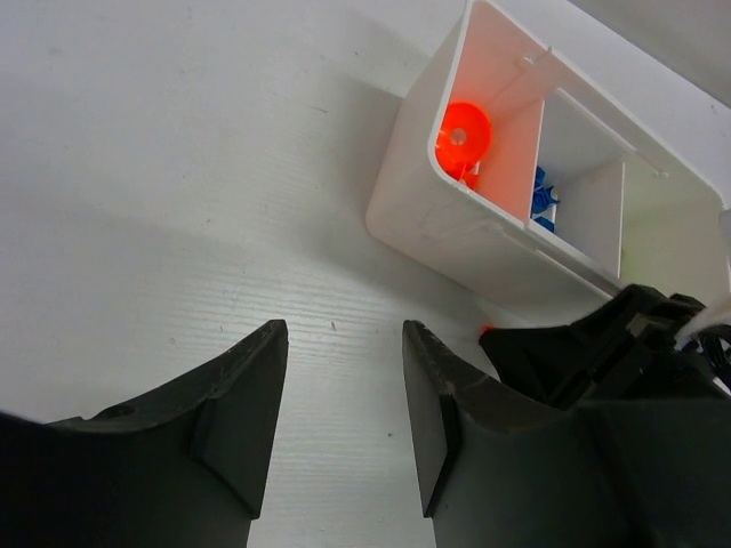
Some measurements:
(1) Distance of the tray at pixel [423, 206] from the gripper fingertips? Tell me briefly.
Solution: The tray at pixel [423, 206] sits 11 centimetres from the gripper's fingertips.
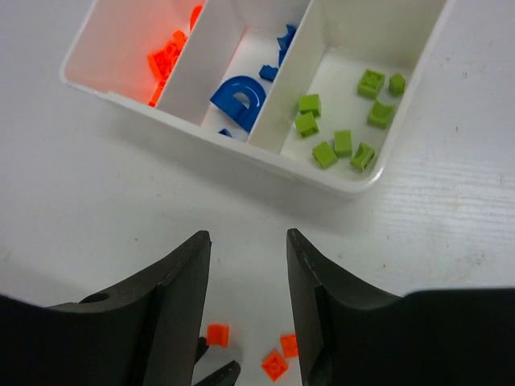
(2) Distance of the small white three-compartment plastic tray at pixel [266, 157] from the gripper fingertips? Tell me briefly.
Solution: The small white three-compartment plastic tray at pixel [266, 157] sits 5 centimetres from the gripper's fingertips.
